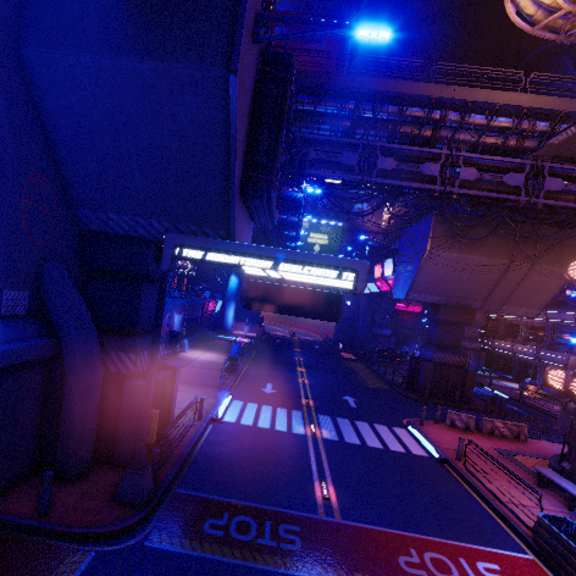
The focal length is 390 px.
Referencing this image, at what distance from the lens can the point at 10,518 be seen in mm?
8202

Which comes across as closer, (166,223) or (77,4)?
(77,4)

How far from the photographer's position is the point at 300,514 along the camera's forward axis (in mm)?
11074

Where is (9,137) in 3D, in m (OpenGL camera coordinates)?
(-6.43, 3.45, -8.77)

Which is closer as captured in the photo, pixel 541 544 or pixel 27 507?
pixel 27 507

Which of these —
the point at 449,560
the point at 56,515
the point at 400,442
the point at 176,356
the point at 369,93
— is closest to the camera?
the point at 56,515

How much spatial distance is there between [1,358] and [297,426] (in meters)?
13.9

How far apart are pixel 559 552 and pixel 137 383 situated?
499 inches

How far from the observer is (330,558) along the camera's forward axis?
30.6 feet

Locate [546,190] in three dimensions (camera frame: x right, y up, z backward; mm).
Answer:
(15657, 5787, -25859)

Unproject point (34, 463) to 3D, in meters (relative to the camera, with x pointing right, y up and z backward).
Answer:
(-7.25, -5.02, -10.26)

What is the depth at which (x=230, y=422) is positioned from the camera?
58.6 feet

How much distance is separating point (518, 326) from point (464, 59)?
52011 mm

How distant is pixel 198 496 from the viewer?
36.1 ft

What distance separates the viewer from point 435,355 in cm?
3185

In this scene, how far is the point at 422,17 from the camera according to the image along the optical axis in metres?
77.4

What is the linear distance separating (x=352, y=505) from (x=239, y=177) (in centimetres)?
1059

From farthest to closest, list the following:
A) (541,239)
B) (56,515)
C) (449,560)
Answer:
(541,239) → (449,560) → (56,515)

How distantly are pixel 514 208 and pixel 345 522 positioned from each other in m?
22.8

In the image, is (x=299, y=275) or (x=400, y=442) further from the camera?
(x=400, y=442)

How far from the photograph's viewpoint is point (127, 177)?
10674 mm

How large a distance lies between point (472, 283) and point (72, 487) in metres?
28.8

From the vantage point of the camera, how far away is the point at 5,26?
329 inches
